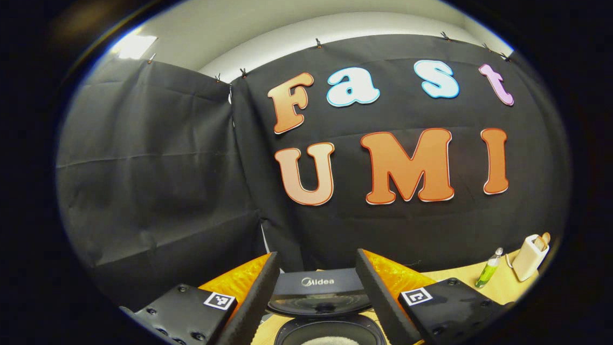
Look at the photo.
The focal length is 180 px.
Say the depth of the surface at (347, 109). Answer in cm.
68.4 cm
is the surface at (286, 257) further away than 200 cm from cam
no
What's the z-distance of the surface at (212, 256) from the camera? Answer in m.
0.626 m
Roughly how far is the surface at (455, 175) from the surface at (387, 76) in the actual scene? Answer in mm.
536 mm
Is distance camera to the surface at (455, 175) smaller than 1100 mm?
yes
